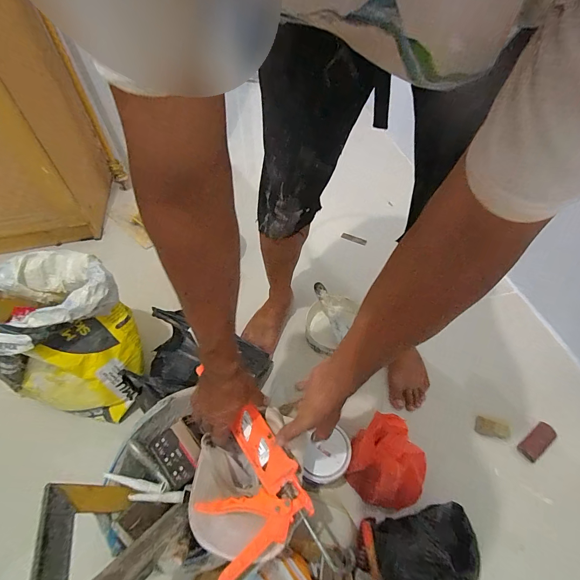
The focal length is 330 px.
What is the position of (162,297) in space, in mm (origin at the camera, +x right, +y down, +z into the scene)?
(-570, 35, 1524)

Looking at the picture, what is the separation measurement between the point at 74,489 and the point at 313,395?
378mm

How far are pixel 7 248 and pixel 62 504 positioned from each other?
95.7 cm

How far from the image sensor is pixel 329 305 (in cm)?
95.1

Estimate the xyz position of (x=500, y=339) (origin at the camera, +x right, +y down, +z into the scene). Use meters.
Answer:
(0.672, 0.157, 0.997)

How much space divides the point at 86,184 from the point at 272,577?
140.9 cm

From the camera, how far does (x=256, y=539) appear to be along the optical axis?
43.7 cm

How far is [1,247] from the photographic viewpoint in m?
1.085

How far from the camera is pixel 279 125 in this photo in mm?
566

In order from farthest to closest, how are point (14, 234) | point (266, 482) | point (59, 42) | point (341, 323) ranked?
point (59, 42) > point (14, 234) > point (341, 323) > point (266, 482)

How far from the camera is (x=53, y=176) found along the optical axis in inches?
44.92

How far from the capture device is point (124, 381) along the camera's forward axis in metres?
0.749

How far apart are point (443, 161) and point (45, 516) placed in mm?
796

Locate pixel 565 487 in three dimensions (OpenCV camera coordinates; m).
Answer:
(0.635, 0.454, 0.697)

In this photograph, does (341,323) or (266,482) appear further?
(341,323)

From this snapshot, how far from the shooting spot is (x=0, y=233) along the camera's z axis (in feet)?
3.511

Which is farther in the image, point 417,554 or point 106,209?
point 106,209

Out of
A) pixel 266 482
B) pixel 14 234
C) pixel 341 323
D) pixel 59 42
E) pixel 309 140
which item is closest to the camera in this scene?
pixel 266 482

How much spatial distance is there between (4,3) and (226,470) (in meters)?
1.511

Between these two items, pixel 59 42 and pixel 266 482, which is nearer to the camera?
pixel 266 482

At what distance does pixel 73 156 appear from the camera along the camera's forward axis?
130.5 centimetres

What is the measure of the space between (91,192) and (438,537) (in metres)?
1.514

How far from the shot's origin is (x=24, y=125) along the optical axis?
1092 mm
